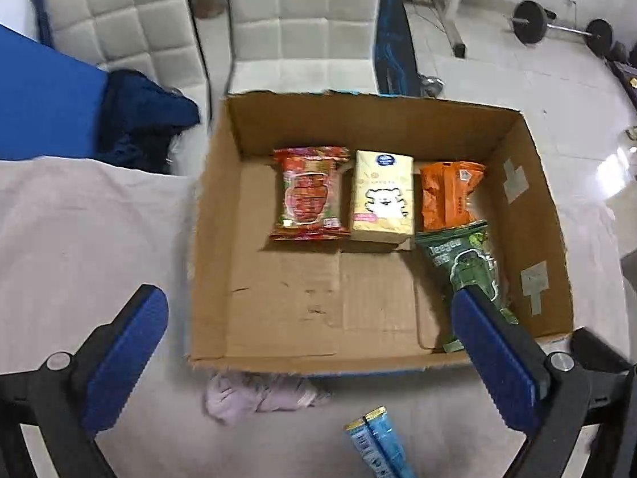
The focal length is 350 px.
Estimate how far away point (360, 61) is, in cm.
95.9
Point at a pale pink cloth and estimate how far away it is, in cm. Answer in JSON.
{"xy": [260, 396], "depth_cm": 31.0}
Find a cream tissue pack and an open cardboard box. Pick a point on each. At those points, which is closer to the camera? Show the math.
Cream tissue pack: pixel (383, 197), depth ≈ 36.0 cm
Open cardboard box: pixel (215, 208), depth ≈ 32.0 cm
Comparison: 32.0 < 36.0
Answer: open cardboard box
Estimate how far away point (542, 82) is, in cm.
156.7
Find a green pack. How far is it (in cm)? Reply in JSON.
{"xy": [468, 271], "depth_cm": 32.6}
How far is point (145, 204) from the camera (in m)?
0.400
